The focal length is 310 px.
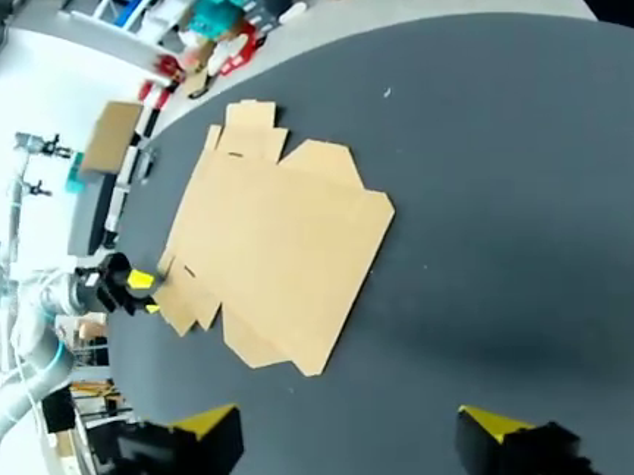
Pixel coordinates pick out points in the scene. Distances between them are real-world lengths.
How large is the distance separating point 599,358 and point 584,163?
159 mm

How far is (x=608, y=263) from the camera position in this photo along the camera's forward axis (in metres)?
0.154

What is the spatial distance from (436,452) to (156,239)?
60.4 centimetres

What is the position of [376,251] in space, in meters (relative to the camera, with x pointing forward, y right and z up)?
(0.274, 0.053, -0.012)

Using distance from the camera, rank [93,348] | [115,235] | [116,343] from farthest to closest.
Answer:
[93,348]
[115,235]
[116,343]

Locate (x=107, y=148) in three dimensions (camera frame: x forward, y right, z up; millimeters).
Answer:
(1118, -941, 445)

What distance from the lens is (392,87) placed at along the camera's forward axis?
31.2 centimetres

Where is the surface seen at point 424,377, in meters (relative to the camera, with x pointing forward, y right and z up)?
(0.221, 0.088, -0.113)

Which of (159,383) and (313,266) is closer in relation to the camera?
(313,266)

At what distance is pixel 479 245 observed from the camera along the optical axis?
22.2cm

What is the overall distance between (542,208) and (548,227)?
0.016m

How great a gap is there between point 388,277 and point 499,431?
0.198 metres

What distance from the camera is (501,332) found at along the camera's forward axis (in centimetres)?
19.5

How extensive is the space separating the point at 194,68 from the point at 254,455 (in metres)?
3.204

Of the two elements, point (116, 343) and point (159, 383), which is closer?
point (159, 383)

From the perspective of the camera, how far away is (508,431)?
2.52 inches

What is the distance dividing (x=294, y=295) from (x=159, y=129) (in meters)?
3.467

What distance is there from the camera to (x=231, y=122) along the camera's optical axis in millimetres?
485

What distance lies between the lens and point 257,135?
1.412ft

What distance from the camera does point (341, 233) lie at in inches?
11.86

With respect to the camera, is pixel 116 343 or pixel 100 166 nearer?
pixel 116 343

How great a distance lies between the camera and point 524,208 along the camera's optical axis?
8.10 inches

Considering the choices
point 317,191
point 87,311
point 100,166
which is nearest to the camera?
point 317,191
